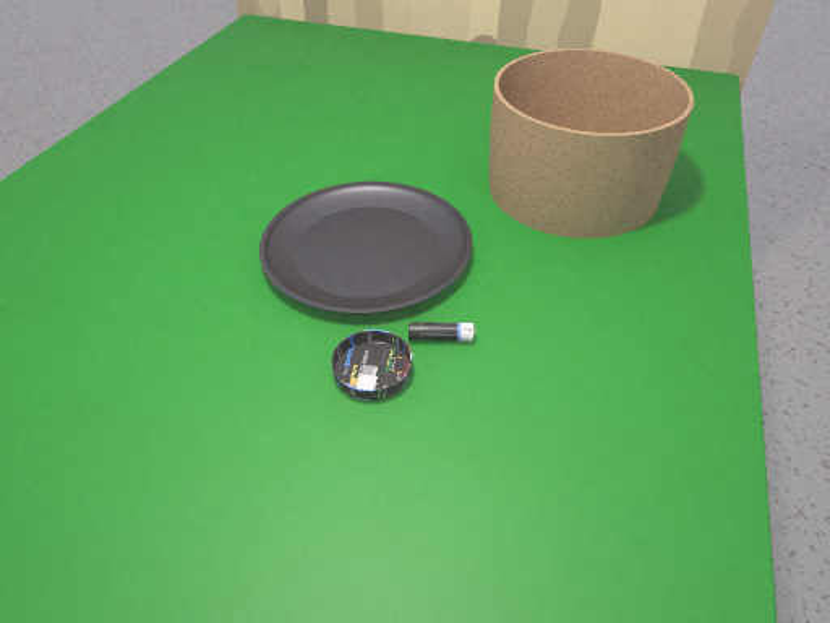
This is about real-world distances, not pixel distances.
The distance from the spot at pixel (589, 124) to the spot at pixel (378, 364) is 383 millimeters.
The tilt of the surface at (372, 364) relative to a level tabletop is 0°.
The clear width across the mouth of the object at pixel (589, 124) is 167 millimeters.
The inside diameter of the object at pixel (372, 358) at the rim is 57 millimeters.
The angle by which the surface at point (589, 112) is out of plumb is 2°.
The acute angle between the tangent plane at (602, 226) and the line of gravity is 4°.
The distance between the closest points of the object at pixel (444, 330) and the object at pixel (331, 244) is 15 millimeters.
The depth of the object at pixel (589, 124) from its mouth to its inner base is 101 millimeters.
